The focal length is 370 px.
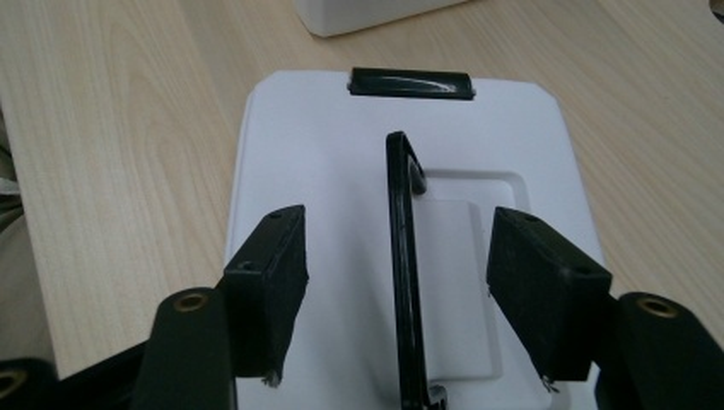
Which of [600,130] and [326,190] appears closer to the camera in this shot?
[326,190]

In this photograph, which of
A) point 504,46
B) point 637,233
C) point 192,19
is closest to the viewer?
point 637,233

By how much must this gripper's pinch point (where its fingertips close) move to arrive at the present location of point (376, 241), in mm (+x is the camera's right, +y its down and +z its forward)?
(-2, 11, 60)

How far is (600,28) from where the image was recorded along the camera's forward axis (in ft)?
0.933

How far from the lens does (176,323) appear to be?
6.2 centimetres

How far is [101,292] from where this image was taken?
0.177 meters

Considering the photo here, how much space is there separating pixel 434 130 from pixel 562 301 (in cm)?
13.7

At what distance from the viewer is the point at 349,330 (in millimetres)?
157

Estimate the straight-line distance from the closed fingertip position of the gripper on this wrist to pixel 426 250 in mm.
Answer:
67

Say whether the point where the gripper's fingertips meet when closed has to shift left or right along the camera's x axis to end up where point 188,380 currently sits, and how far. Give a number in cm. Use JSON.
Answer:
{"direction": "left", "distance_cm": 3.3}

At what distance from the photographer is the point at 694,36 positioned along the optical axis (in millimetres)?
292

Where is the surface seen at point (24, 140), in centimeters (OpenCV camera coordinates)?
(-18.4, -3.5, 20.1)

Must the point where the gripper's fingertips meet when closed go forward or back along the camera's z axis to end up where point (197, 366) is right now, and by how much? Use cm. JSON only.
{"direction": "back", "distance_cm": 5.8}

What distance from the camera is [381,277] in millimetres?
167

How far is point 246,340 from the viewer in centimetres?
7.4

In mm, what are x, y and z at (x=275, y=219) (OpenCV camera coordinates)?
(-22, 4, 94)

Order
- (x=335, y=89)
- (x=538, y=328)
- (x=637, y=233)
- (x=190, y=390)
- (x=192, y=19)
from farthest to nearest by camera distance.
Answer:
1. (x=192, y=19)
2. (x=637, y=233)
3. (x=335, y=89)
4. (x=538, y=328)
5. (x=190, y=390)

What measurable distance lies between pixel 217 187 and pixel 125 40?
120 mm

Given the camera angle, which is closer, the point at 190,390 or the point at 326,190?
the point at 190,390

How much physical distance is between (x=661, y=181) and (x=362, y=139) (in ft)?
0.655

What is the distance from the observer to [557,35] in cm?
27.6

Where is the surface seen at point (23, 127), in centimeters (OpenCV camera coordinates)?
(-18.7, -4.3, 20.4)

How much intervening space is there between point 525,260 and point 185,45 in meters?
0.240

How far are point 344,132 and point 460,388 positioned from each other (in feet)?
0.426

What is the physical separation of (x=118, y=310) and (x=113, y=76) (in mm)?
139

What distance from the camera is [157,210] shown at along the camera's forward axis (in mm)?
194
